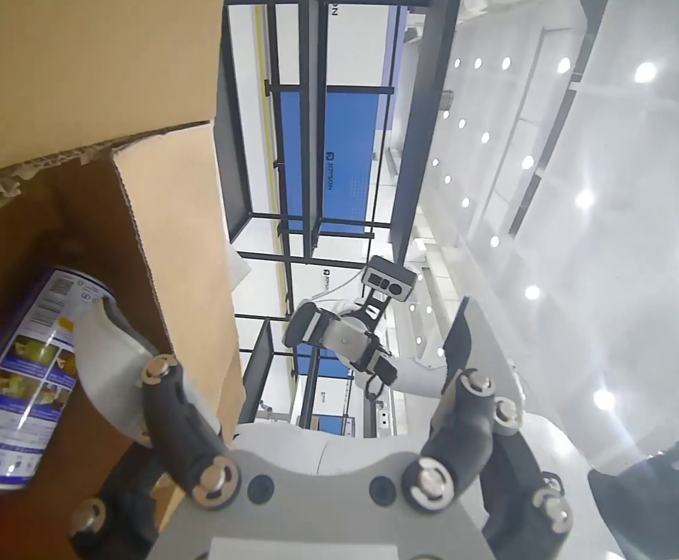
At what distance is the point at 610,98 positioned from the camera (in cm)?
340.8

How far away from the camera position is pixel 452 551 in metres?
0.049

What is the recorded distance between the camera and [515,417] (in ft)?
0.268

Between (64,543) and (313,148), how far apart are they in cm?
99.7

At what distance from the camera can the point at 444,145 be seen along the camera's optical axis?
6052mm

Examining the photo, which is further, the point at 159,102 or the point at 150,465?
the point at 159,102

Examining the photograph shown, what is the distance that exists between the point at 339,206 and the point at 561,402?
4135 mm

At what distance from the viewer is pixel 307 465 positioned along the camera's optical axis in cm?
48.3

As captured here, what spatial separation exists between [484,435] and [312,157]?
96.4cm

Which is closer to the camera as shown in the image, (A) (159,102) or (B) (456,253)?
(A) (159,102)

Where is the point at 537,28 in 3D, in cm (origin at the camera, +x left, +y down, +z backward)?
(-299.0, -378.4, -418.3)

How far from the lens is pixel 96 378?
0.247 feet

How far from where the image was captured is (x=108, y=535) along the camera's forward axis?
0.190ft

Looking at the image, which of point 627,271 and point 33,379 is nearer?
point 33,379

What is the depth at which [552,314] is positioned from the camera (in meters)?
4.228

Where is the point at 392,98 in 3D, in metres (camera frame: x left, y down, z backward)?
(-0.469, -1.615, -2.574)

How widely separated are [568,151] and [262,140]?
415.5cm

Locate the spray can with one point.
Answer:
(11,387)
